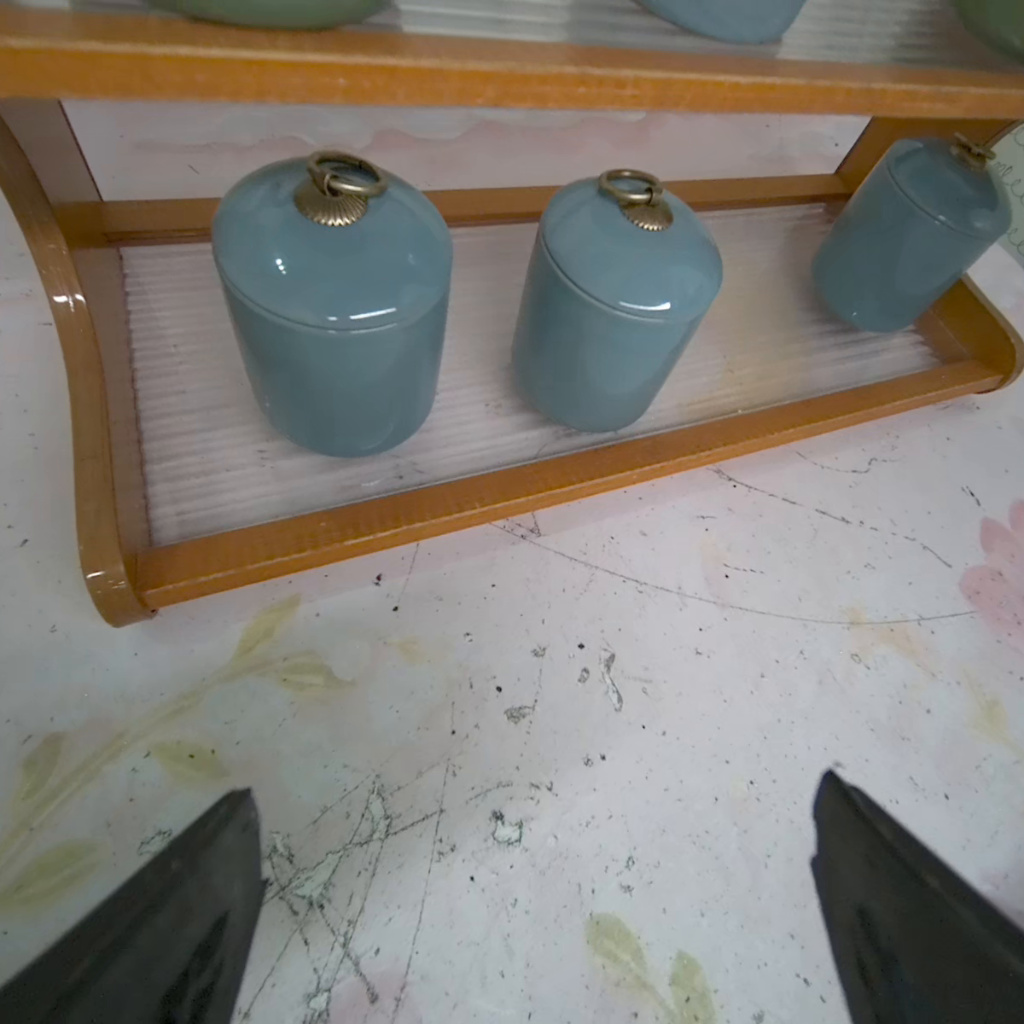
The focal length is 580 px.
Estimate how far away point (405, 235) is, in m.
0.187
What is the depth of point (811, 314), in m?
0.378
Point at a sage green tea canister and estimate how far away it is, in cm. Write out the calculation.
Position in the image: (328, 236)
Endpoints: (236, 333), (451, 272)
Size in pixels = √((451 - 236)² + (333 - 272)²) = 223 px
Real size ≈ 7.2 cm
Distance = focal length × real size / size in pixels = 580 × 7.2 / 223 = 18.7 cm
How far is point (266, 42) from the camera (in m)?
0.118
